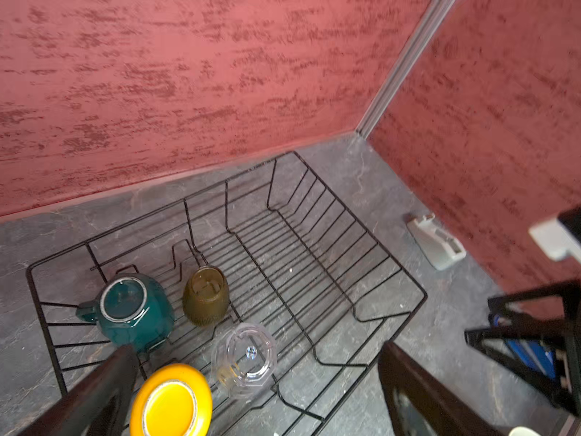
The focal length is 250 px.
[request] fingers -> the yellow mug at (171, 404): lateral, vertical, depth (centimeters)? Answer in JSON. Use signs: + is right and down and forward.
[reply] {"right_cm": -8.4, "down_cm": 17.7, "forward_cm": 7.5}
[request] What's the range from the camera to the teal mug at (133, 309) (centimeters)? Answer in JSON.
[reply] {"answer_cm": 26.7}
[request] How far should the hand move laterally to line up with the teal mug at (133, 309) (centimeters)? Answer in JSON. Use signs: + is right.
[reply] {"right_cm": -13.4}
